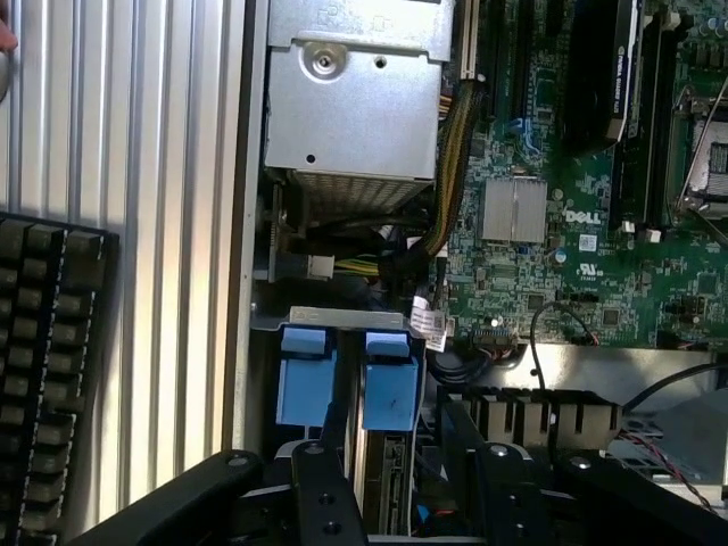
[request] what is distance of the disk at (x=387, y=393) to the camera
Answer in centimeters. Round it.
[reply] 18 centimeters
[request] Need depth of the spot at (x=183, y=38) from the camera. Answer in centimeters. Round it.
[reply] 32 centimeters
[request] what is distance of the spot at (x=330, y=21) to the camera
Answer in centimeters. Round it.
[reply] 16 centimeters
[request] how far away is the spot at (x=660, y=330) from the camera in this shot
Answer in centimeters. Round it.
[reply] 33 centimeters
